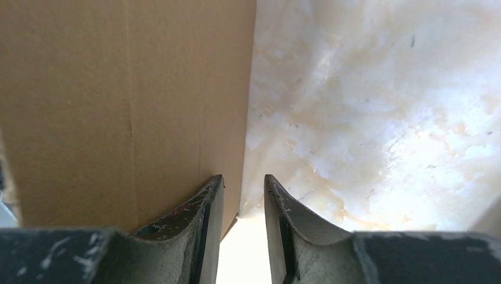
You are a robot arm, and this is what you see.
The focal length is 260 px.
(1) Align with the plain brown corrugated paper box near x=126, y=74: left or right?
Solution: left
